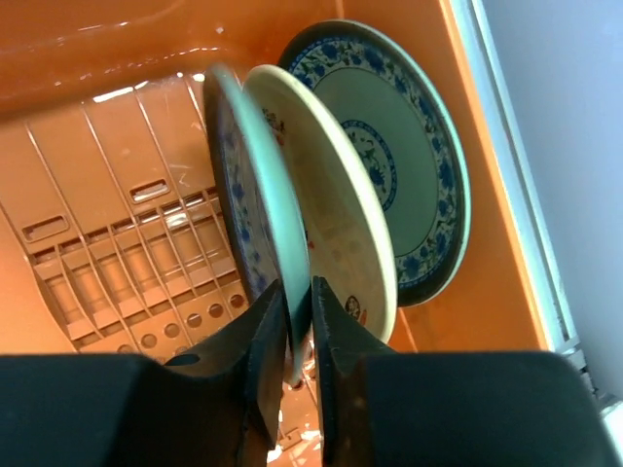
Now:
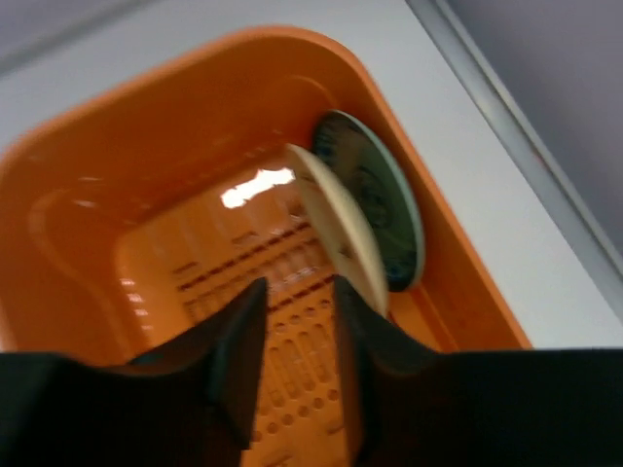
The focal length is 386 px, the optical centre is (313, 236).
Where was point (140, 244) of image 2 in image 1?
out of view
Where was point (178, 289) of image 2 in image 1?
[30, 257]
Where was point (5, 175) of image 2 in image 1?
out of view
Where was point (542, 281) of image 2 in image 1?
hidden
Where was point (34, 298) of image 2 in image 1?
out of view
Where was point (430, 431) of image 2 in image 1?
on the gripper
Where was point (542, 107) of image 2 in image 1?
[529, 78]
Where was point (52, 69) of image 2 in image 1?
out of view
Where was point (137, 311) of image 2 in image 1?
out of view
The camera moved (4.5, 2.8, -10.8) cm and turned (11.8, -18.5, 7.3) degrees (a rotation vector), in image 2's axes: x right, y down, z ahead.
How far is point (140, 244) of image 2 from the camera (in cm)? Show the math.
Same point in image 1: out of view, so can't triangulate
Depth ≈ 36.9 cm
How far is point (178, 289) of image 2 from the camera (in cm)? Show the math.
Same point in image 1: (30, 257)
Lens distortion: small
Without the rotation = (30, 257) rotated by (-11.8, 18.5, -7.3) degrees = (192, 354)
Disparity in y = 354 - 289 = 65 px
Pixels from centre = 354 - 236 = 118 px
Depth = (focal length · move down - pixels from centre · move ahead) / disparity = (386 · 2.8 - 118 · (-10.8)) / 65 = (1080.8 - (-1274.4)) / 65 = 2355.2 / 65 = 36.2 cm
